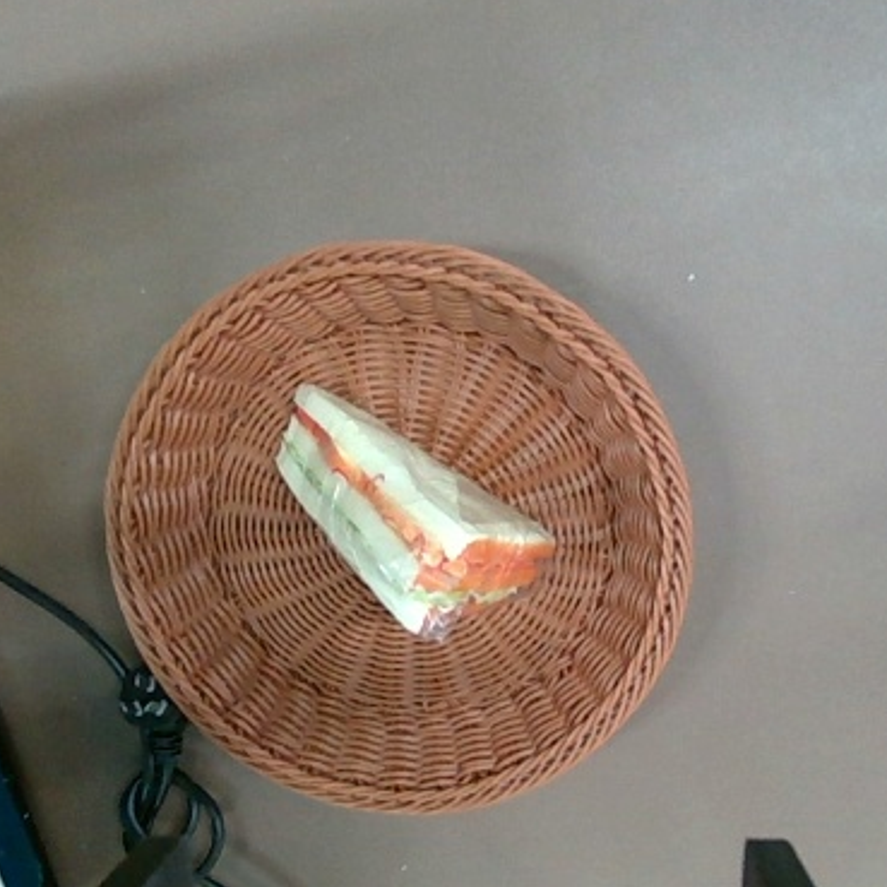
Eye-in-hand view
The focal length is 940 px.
Looking across the image horizontally, which side of the round reddish-brown basket at (393, 775) are the gripper fingers on?
right
If the robot picked up the round reddish-brown basket at (393, 775) and carried it over to the sandwich, would it move up or down in the image?
up
Tell me: right or left, which direction moves the gripper away from the sandwich?
right
